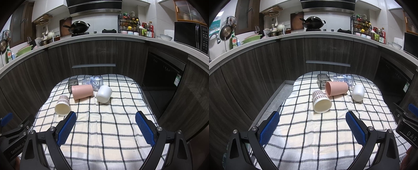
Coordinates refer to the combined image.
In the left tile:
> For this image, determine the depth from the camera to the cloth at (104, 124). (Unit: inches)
11.4 in
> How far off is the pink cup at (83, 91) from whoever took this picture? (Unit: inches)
15.0 in
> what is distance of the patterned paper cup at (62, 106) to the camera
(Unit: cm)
29.6 cm
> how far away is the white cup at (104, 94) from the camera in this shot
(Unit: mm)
353 mm
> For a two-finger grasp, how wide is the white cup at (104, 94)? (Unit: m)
0.063 m
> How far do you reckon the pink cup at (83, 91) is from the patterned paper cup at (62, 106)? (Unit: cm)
12.4 cm
